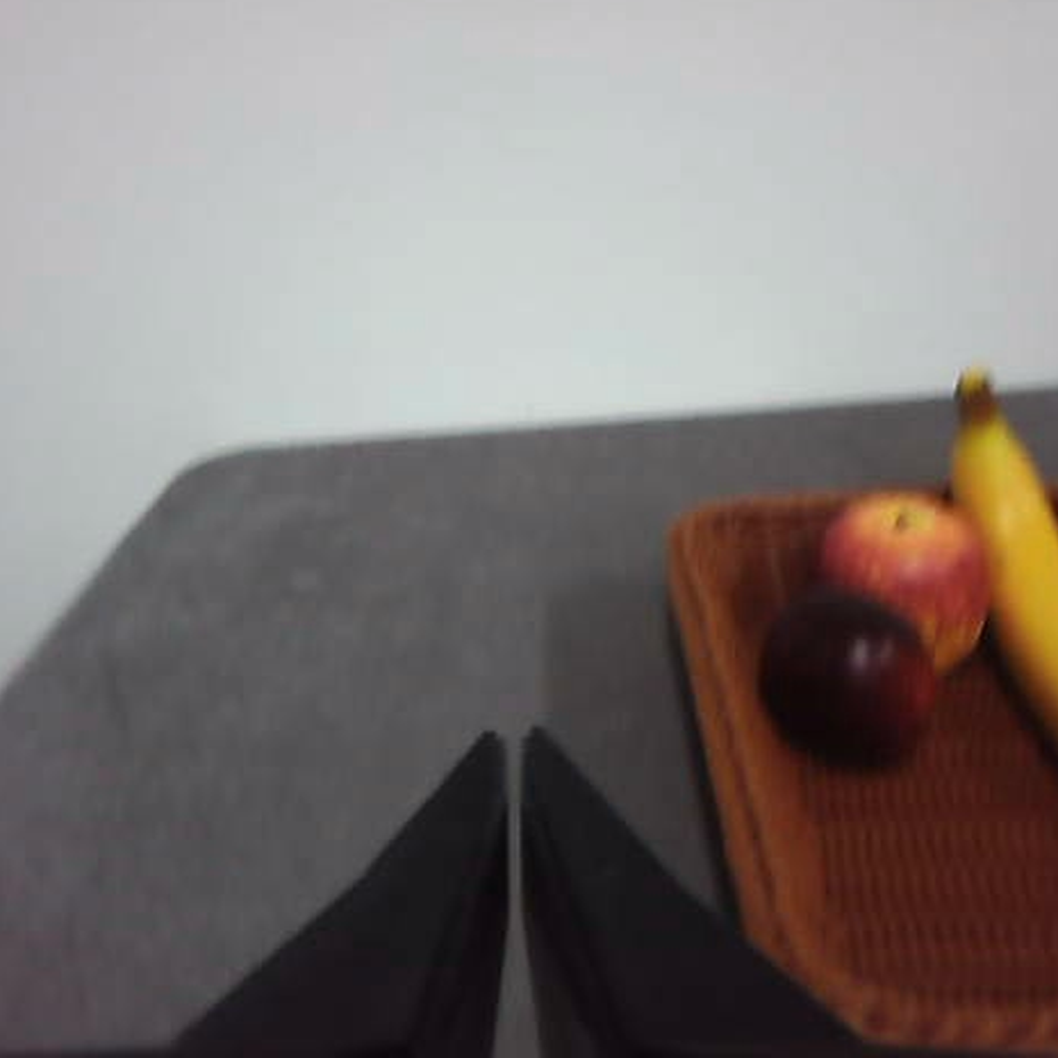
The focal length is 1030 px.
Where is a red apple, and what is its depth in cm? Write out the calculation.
Position in the image: (899, 547)
Edges: (844, 507), (985, 619)
Size in pixels = √((985 − 844)² + (619 − 507)²) = 180 px
True size ≈ 7.1 cm
Distance = focal length × true size ÷ size in pixels = 1030 × 7.1 ÷ 180 = 40.6 cm
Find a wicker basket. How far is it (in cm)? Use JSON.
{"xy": [949, 897], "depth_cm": 33.2}
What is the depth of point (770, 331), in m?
0.738
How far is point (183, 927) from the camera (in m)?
0.367
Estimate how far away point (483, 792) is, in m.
0.105
